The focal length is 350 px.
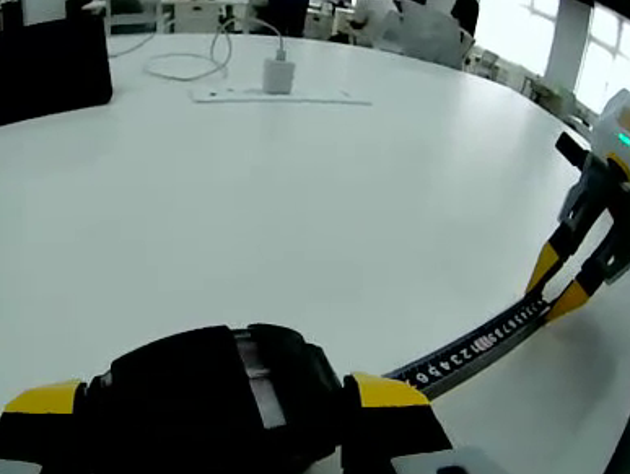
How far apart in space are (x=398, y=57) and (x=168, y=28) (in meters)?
2.37

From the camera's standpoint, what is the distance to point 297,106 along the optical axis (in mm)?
460

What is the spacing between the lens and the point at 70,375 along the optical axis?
13.1cm

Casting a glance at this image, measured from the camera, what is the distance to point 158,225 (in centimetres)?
22.7

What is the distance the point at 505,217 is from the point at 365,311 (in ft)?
0.81

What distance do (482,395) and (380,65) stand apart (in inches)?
34.38

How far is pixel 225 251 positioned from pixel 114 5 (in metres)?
3.01

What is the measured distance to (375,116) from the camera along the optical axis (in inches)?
19.59

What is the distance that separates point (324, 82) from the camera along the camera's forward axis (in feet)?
1.93

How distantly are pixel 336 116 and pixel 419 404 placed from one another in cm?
42.8

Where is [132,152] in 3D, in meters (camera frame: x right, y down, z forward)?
(-0.172, -0.081, 0.291)

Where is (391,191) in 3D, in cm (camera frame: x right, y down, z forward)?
(7.7, -4.3, 33.6)

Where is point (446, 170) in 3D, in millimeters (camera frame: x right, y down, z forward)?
(170, -80, 412)

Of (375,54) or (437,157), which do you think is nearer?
(437,157)

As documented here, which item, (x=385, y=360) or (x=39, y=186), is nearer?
(x=385, y=360)

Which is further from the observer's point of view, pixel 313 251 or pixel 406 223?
pixel 406 223

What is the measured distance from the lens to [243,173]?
301 millimetres

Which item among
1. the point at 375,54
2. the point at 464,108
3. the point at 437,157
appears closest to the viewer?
the point at 437,157

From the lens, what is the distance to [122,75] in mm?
457

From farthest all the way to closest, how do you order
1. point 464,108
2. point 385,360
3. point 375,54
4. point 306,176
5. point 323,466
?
point 375,54, point 464,108, point 306,176, point 385,360, point 323,466

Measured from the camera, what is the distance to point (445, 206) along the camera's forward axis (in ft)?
1.11

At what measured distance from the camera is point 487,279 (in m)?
0.27

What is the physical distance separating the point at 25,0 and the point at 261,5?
337.3cm
